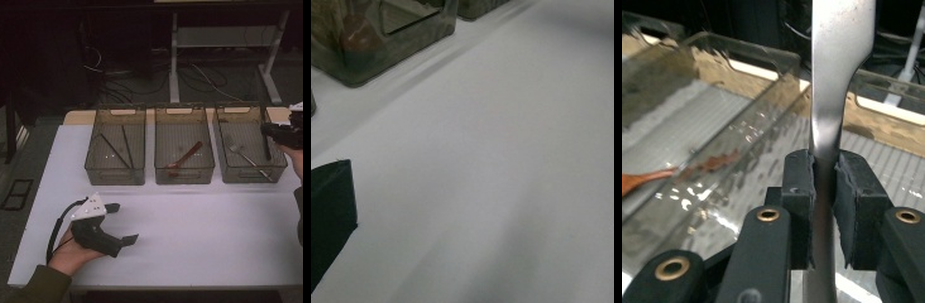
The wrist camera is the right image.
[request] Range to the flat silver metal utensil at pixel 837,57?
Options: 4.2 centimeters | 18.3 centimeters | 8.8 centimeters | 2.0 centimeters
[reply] 8.8 centimeters
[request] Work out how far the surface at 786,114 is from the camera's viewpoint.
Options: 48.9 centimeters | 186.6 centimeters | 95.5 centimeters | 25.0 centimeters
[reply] 25.0 centimeters
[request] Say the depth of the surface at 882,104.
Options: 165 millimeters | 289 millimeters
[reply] 289 millimeters
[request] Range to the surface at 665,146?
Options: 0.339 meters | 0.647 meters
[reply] 0.339 meters
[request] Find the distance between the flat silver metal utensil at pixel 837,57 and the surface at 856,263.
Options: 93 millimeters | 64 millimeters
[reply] 64 millimeters
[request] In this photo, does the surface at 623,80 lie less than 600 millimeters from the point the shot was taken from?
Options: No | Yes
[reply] Yes
